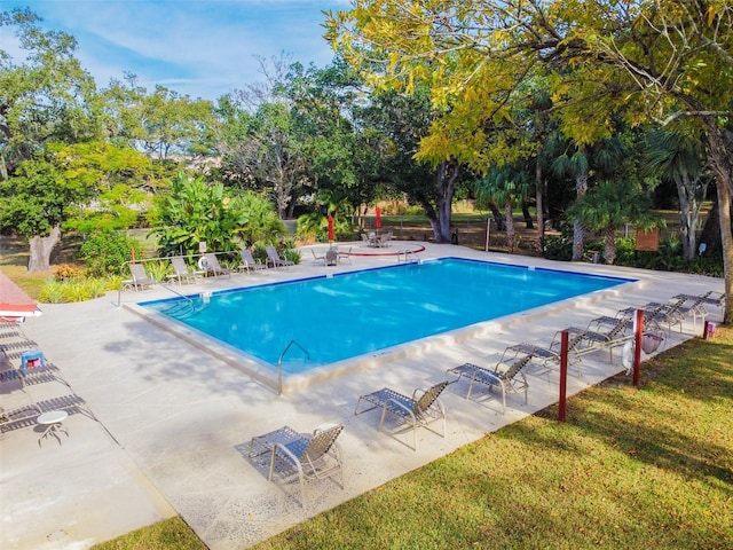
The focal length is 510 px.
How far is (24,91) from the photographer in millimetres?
21719

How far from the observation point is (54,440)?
6.25 meters

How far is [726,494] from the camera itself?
5023 millimetres

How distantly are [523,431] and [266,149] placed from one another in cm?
2435

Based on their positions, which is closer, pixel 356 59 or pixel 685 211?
pixel 356 59

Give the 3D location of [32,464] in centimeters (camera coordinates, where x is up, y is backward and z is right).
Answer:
(-212, -570, -374)

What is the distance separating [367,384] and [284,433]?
7.49 feet

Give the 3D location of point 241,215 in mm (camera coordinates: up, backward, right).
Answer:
(2186, -18859, -4647)

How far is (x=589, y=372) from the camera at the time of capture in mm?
8438

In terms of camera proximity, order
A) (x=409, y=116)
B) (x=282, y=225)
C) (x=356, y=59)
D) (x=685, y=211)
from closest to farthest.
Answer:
(x=356, y=59) → (x=685, y=211) → (x=282, y=225) → (x=409, y=116)

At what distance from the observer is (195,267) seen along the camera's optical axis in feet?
57.6

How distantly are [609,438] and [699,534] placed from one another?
1776 mm

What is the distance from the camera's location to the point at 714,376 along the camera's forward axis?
818 cm

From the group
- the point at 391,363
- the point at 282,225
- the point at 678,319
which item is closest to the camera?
the point at 391,363

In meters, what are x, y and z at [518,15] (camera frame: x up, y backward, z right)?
(3.35, -6.57, 1.96)

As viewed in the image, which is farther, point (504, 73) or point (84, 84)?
point (84, 84)

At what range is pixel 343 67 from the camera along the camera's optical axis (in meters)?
25.9

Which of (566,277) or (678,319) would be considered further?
(566,277)

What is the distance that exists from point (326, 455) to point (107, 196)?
14.4 metres

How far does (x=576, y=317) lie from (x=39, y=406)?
10.8 metres

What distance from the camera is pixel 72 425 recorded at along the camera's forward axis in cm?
665

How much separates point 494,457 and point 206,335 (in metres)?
6.66

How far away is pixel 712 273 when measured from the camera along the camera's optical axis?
56.6 ft
